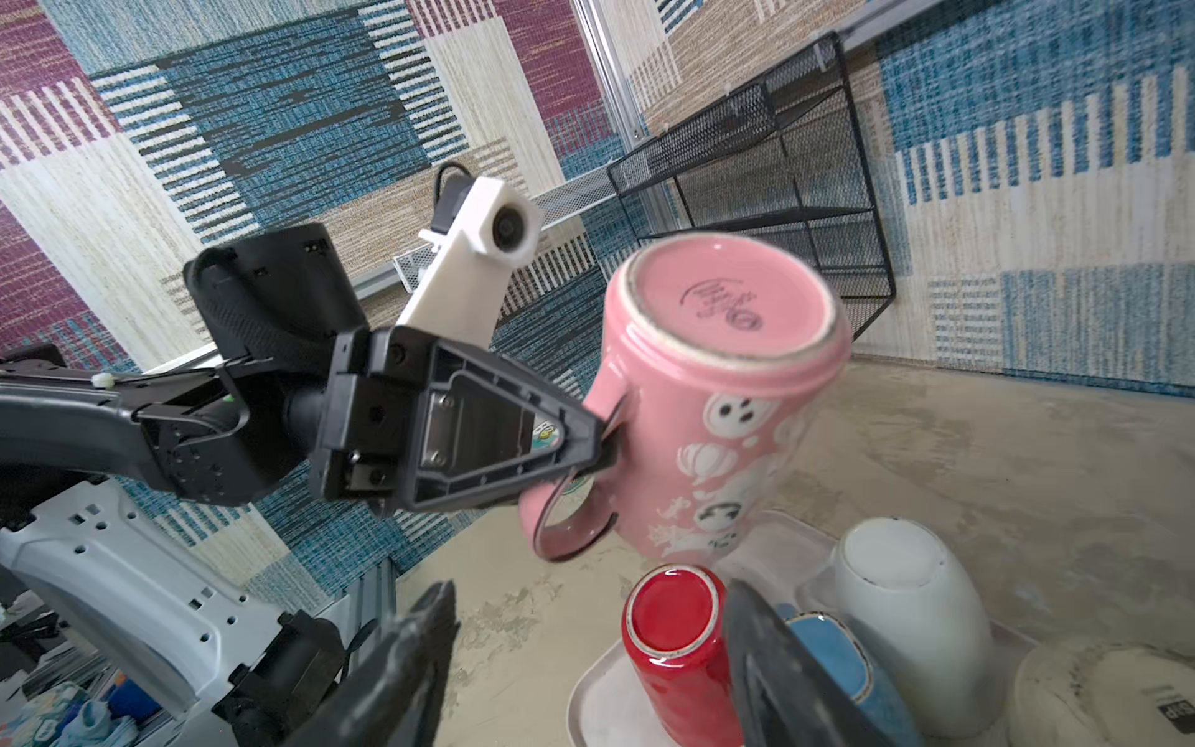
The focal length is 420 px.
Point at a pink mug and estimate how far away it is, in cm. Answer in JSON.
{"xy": [728, 328], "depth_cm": 14.0}
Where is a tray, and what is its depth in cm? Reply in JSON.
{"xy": [616, 693], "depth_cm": 35.8}
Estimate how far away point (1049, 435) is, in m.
0.389
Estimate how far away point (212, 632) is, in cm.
36.2
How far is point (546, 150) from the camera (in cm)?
75.9
